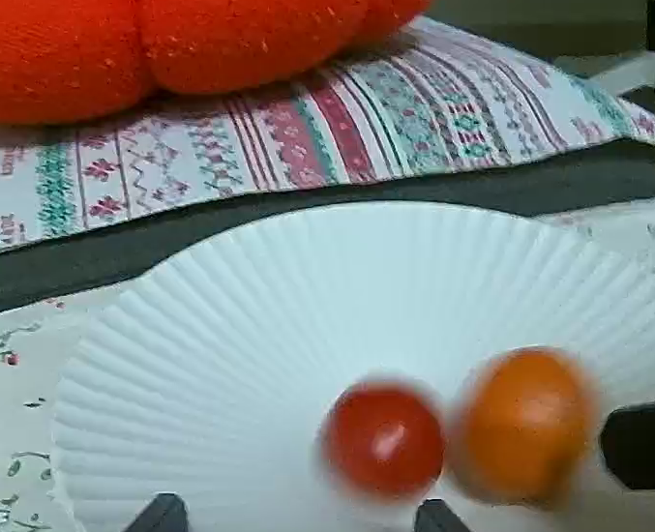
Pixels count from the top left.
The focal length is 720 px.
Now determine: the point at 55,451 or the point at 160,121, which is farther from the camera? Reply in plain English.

When the point at 55,451 and the point at 160,121 are compared by camera distance, the farther is the point at 160,121.

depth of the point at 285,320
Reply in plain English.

Measured from the camera, the point at 285,320 is 26.7 centimeters away.

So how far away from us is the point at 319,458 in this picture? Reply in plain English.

The distance between the lens and the point at 319,458 is 22.6 centimeters.

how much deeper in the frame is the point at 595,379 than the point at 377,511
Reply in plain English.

Seen from the camera, the point at 595,379 lies further off than the point at 377,511 by about 3.2 centimeters.

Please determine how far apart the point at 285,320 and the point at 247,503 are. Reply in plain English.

distance from the point at 285,320 to the point at 247,503 is roughly 8.4 centimeters

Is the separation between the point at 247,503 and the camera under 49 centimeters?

yes

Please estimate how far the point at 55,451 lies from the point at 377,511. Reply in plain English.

The straight-line distance between the point at 55,451 and the point at 377,511 is 9.5 centimeters.

